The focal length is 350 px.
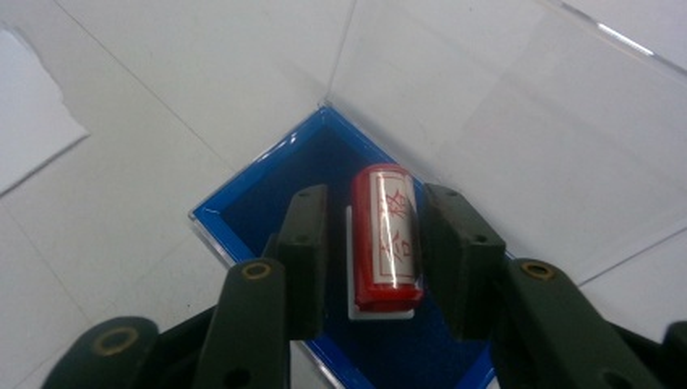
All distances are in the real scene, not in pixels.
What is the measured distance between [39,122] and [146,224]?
94mm

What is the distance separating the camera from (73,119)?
0.639ft

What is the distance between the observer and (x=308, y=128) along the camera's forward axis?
17.2cm

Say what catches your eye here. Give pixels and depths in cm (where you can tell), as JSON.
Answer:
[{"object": "shallow blue tray", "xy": [266, 201], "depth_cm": 15.8}, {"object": "red cylindrical stamp", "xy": [386, 239]}]

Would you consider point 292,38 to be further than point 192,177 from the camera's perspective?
Yes

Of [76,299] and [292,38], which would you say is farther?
[292,38]

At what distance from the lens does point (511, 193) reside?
0.579 feet

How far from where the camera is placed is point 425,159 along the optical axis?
184mm

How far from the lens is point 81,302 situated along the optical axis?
15.6 cm

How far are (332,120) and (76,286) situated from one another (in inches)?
5.54

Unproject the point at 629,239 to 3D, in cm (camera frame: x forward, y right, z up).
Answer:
(16.8, 13.8, -2.2)

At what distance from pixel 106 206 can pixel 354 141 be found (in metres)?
0.127

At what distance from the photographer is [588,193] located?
177 mm

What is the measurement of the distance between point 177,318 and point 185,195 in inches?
2.32

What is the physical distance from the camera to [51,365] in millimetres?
147

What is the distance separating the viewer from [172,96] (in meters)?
0.200

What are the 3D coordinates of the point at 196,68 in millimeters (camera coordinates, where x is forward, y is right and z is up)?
(208, -87, 74)

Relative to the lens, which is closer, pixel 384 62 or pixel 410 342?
pixel 410 342
